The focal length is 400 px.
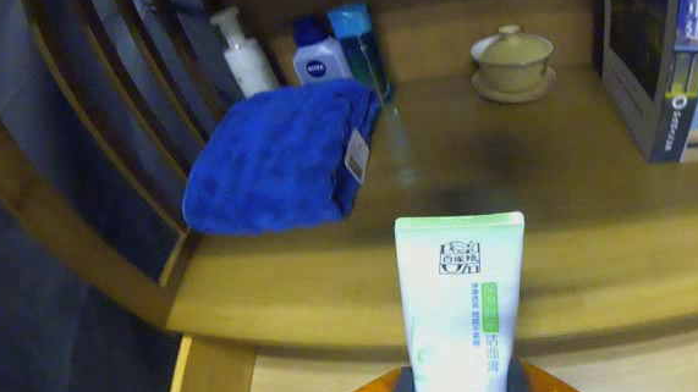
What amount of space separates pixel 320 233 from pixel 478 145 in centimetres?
17.5

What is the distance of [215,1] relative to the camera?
427mm

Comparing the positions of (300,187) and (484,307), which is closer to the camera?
(484,307)

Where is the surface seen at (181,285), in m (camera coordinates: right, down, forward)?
(-0.170, 0.094, 0.362)

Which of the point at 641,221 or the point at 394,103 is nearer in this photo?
the point at 641,221

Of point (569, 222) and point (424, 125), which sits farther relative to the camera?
point (424, 125)

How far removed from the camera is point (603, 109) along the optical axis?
0.350 meters

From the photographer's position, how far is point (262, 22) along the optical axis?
0.459m

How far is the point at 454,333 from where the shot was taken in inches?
4.61

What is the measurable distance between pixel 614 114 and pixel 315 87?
31.4 centimetres

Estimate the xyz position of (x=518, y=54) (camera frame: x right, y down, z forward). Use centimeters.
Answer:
(15.9, -16.6, 34.9)

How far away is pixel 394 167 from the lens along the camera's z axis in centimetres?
38.1

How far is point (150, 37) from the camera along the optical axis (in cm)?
33.2

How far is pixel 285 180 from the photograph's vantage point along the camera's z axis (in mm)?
333

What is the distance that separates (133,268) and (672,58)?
46.8 cm

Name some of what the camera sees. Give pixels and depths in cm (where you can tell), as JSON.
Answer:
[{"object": "folded blue towel", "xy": [279, 156], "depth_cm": 35.5}, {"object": "small blue-capped bottle", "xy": [319, 56], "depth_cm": 42.5}, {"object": "small lidded teacup", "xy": [511, 59], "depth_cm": 35.1}, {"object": "wooden cabinet", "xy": [71, 242]}, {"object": "white pump bottle", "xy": [242, 53], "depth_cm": 44.2}, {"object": "open drawer", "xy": [682, 382], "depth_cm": 22.3}]

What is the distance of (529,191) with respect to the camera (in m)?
0.303

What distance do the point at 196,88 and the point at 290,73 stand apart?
0.146m
